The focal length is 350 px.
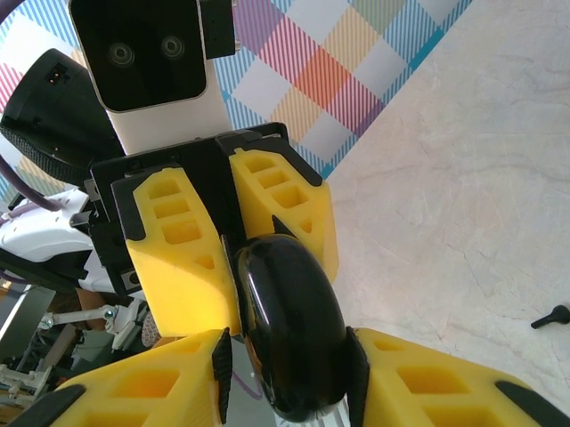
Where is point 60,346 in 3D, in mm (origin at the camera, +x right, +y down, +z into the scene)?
(-2048, 1224, 3216)

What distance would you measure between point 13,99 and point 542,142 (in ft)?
1.624

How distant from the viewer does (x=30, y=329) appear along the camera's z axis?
939 millimetres

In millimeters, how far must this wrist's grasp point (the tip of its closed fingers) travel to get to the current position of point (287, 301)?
22

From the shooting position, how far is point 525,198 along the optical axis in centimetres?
38.0

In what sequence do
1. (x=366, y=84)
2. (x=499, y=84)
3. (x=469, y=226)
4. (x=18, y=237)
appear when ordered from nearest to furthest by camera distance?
1. (x=18, y=237)
2. (x=469, y=226)
3. (x=499, y=84)
4. (x=366, y=84)

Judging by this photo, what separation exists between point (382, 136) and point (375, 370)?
635 millimetres

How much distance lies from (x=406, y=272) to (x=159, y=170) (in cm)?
40.5

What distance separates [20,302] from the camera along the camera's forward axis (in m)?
0.892

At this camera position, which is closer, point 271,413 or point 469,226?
point 469,226

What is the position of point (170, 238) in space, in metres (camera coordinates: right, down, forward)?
(-0.033, 0.007, 0.104)

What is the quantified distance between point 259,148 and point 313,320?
0.081 meters

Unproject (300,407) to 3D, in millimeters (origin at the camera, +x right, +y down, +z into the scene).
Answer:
(4, 43, 78)

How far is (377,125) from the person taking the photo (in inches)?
26.84

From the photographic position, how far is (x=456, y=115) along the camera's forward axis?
523 millimetres

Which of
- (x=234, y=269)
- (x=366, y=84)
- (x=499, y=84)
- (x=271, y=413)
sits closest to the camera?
(x=234, y=269)

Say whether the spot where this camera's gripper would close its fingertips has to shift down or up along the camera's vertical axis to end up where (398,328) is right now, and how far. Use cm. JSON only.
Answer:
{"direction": "down", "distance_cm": 10.6}

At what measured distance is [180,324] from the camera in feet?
0.328

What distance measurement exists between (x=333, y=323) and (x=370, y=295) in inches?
17.39

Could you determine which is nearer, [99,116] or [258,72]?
[99,116]

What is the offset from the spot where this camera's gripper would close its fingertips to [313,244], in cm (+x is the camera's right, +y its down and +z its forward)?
(0.8, -2.7, 0.8)

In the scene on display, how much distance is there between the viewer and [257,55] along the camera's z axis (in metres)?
0.653

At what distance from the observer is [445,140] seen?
516 mm

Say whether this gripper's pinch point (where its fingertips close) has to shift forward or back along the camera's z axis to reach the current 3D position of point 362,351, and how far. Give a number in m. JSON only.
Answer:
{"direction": "back", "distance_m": 0.019}

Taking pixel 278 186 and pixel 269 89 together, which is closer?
pixel 278 186

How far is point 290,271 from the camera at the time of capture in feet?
0.267

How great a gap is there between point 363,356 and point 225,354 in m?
0.035
